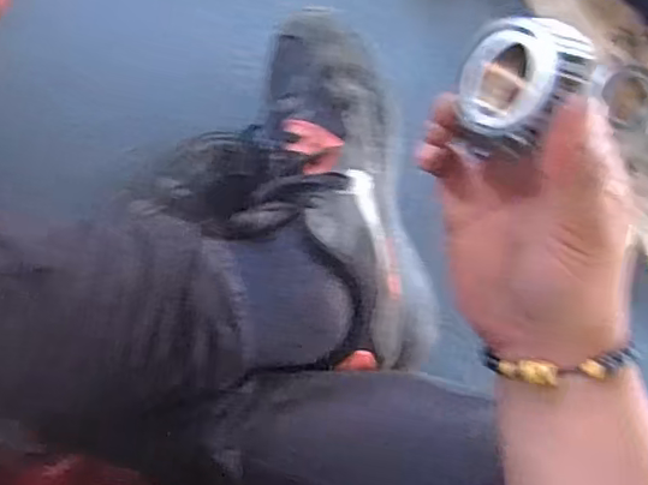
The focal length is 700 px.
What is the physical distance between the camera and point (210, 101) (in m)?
0.58

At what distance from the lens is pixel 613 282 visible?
31.4 centimetres

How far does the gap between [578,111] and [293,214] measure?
23.4 cm

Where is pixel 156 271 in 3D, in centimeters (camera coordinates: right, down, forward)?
(-10.0, 1.8, 40.7)

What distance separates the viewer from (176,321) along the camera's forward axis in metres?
0.41

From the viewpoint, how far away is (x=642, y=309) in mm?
643

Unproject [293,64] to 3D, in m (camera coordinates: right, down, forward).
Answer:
(-0.024, -0.130, 0.514)

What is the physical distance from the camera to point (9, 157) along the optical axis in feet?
1.83

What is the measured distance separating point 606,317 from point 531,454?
7.4cm

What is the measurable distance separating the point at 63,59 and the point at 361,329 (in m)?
0.33

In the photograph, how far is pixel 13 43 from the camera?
550mm

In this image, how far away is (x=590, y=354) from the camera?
12.29 inches

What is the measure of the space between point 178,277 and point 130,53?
0.26m

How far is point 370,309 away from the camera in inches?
19.02

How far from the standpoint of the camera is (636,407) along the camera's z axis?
1.064ft

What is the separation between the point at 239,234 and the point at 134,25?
237 mm

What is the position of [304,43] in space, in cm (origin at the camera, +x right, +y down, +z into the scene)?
(-1.6, -14.3, 51.0)
